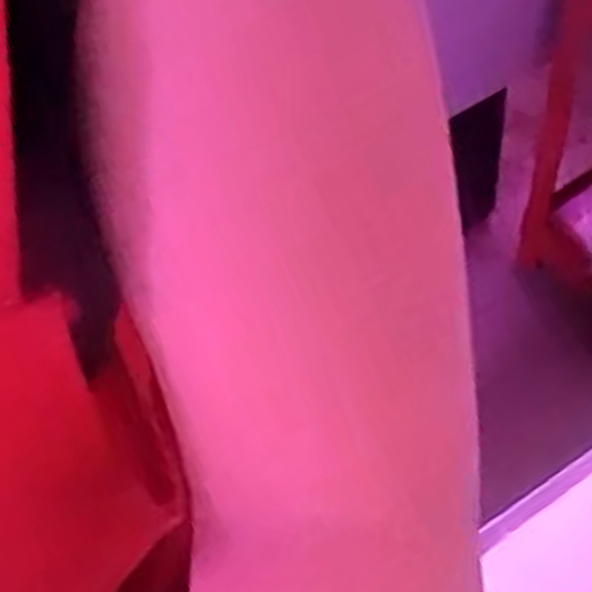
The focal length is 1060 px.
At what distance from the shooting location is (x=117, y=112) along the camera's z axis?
0.213 m

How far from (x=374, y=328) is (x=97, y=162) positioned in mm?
66

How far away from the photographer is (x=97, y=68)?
0.210 m

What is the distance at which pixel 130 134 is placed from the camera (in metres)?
0.213

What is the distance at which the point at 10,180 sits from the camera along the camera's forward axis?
0.651 feet

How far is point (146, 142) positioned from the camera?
0.213m

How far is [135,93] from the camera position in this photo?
20.9 cm

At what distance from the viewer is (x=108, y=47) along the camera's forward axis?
20.7 centimetres

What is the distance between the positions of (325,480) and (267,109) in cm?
8.2

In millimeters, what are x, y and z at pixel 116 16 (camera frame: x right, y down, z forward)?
(-33, -52, 203)

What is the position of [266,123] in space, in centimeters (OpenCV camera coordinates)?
(-0.6, -3.3, 20.7)

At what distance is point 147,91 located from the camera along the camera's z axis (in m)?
0.207

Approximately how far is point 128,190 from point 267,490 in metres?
0.073

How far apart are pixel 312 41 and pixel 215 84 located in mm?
20

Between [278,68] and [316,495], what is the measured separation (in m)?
0.094

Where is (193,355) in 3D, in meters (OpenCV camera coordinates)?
(-0.022, 0.013, 0.234)

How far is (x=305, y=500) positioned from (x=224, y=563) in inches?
1.53

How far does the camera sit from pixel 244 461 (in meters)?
0.240
